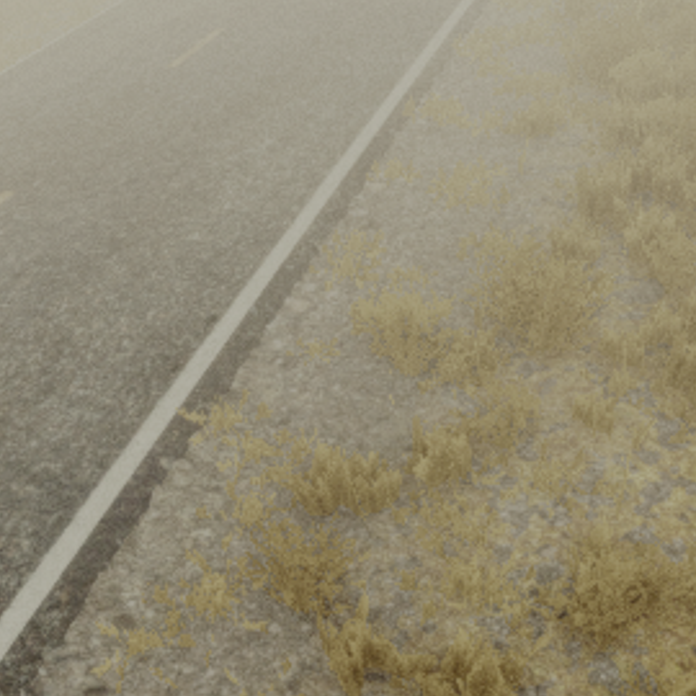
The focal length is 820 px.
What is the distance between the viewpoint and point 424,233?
8091mm

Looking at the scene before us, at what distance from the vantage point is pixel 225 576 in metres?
4.65

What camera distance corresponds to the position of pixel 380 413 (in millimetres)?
5872

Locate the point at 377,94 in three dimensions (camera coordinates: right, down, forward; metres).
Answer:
(0.29, -2.95, 10.91)

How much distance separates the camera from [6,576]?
15.1ft

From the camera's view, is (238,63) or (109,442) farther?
(238,63)

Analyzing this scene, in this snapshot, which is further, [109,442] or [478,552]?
[109,442]

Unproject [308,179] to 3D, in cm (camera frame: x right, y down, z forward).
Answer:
(-46, -165, 901)

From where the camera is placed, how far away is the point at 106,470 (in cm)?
538

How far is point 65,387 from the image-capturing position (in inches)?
243

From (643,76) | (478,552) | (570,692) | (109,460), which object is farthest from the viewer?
(643,76)

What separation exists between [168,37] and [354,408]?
10213 millimetres

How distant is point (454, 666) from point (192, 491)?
2.24 metres

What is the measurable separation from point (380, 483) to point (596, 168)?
4.91 metres

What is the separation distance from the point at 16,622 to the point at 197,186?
570cm

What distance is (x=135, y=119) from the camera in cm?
1099

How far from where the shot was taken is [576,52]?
1069 centimetres

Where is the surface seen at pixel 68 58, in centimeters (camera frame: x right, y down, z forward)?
(-464, -459, 1426)

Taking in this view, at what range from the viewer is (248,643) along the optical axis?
4264 mm

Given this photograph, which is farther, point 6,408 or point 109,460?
point 6,408

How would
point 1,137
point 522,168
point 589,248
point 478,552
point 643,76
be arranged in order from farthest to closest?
point 1,137 → point 643,76 → point 522,168 → point 589,248 → point 478,552

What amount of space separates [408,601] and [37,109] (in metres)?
10.0

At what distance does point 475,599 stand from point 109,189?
6600 millimetres
